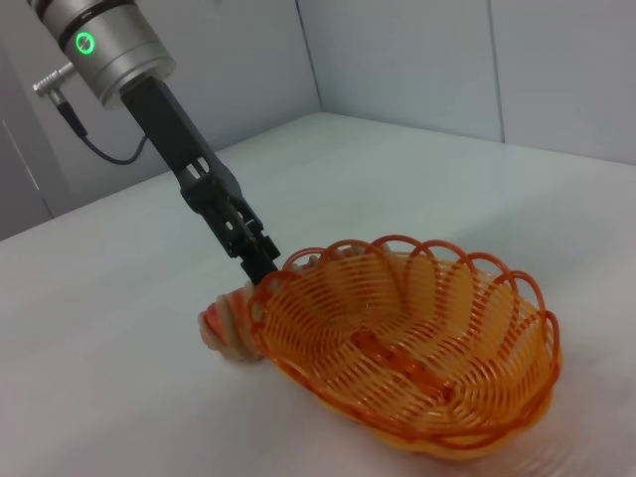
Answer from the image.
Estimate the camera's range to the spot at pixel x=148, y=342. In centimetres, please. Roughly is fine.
48
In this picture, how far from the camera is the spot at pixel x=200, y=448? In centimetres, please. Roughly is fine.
36
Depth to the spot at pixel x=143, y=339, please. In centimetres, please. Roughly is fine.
49
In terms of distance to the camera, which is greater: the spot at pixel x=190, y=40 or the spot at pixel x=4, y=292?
spot at pixel x=190, y=40
